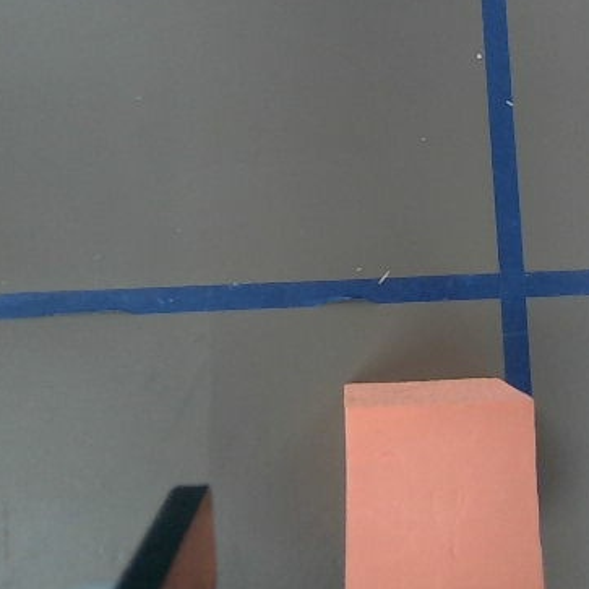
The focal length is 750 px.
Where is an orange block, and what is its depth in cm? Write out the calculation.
Pixel: (440, 451)
Opposite edges: (348, 497), (537, 496)
Span in the image = √((537 - 348)² + (497 - 496)²) = 189 px
True span ≈ 5.6 cm
Depth = focal length · true span / span in the image = 750 · 5.6 / 189 = 22.2 cm
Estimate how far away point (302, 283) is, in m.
0.285
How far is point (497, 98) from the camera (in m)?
0.295
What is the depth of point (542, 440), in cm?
28.4
